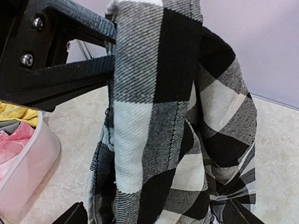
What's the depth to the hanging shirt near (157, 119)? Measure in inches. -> 3.1 in
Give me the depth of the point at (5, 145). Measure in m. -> 0.419 m
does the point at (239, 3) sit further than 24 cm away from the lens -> yes
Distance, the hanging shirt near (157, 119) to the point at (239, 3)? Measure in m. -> 0.445 m
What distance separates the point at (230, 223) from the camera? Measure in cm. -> 8.3 cm
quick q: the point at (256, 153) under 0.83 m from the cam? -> yes
